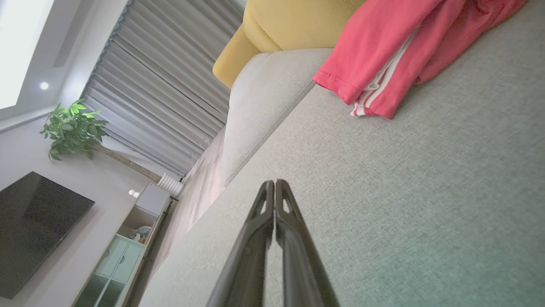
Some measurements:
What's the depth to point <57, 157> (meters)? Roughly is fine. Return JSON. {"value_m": 2.65}
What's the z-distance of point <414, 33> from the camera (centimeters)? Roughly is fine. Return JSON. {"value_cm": 18}
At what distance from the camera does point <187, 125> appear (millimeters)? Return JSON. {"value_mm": 3817}
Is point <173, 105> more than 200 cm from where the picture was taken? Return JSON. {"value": true}
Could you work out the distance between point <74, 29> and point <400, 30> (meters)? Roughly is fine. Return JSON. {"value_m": 4.27}
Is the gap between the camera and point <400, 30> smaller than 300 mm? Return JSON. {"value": true}
